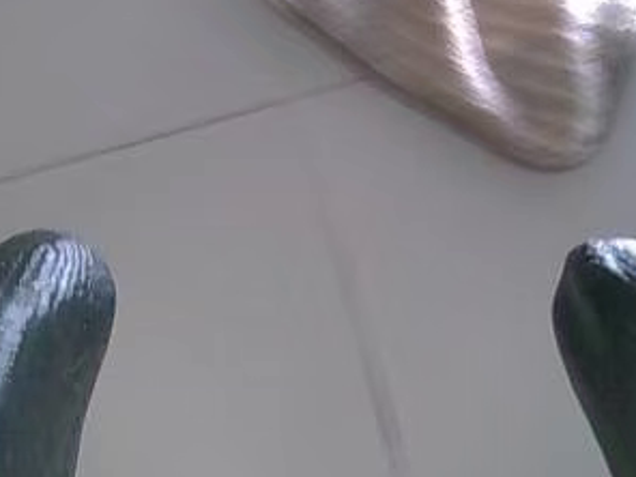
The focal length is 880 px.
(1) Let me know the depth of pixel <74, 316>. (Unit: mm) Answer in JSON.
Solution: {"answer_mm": 86}
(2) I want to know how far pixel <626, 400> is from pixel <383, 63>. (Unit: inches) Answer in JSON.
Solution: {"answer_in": 13.5}
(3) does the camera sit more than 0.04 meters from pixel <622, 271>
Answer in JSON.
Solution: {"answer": true}
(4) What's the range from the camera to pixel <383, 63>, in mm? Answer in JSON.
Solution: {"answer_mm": 417}
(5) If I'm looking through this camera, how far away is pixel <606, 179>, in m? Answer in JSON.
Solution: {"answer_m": 0.427}
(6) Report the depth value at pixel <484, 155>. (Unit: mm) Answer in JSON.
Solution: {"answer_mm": 429}
